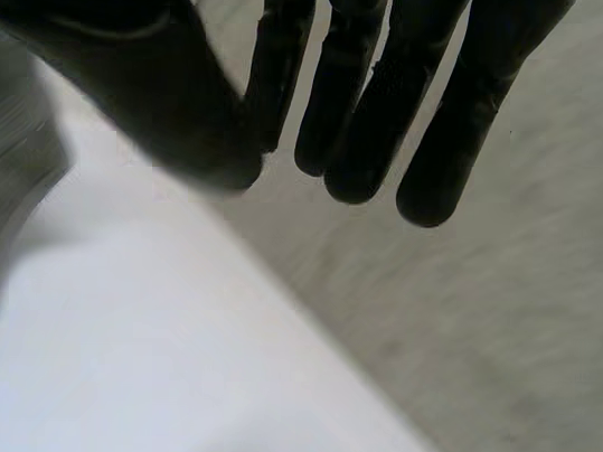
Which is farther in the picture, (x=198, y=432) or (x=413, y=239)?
(x=413, y=239)

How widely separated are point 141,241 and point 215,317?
0.17 meters

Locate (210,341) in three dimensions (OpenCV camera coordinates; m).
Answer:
(-0.120, 0.154, 0.586)

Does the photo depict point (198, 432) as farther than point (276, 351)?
No

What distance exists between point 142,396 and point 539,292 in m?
0.53

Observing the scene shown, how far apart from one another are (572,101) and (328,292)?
1.539 ft

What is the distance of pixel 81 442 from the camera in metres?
0.41

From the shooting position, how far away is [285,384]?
612mm

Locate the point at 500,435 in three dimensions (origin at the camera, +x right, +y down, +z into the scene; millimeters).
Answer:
(287, 303, 644)

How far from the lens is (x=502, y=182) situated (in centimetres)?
64.6

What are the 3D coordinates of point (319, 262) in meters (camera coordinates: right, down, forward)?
(0.032, 0.065, 0.793)

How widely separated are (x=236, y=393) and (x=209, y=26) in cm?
75.4

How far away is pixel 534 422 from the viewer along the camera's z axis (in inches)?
24.50

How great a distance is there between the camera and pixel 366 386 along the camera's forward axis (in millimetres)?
720

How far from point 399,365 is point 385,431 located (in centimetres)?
10.5

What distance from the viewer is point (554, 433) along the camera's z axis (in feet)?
2.00

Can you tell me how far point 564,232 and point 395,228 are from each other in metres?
0.24

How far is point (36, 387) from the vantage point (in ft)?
1.37

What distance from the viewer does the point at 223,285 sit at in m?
0.70

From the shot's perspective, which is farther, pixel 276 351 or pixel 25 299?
pixel 276 351

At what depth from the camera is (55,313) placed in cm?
48.1
